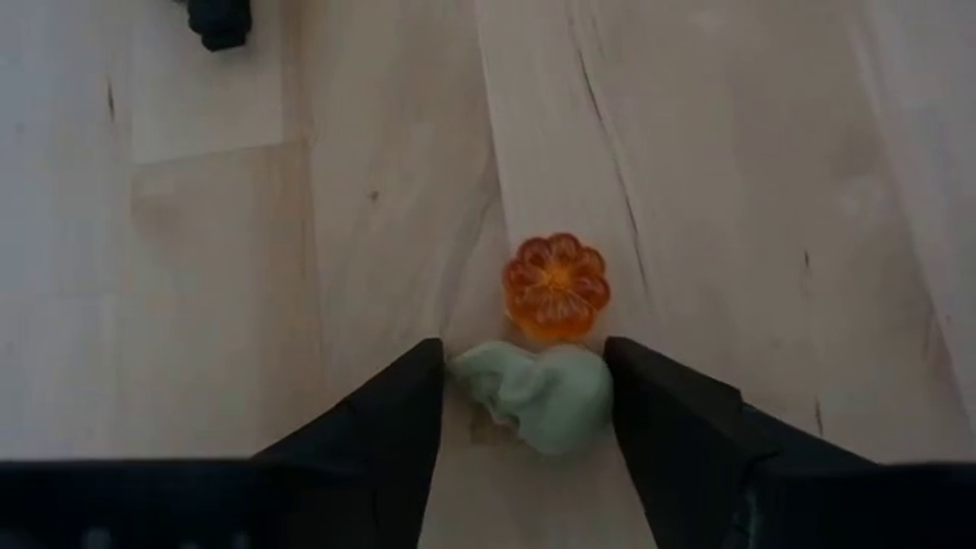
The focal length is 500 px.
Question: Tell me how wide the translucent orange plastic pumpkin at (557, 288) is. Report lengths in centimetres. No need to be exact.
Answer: 2 centimetres

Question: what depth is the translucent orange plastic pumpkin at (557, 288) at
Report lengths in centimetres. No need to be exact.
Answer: 11 centimetres

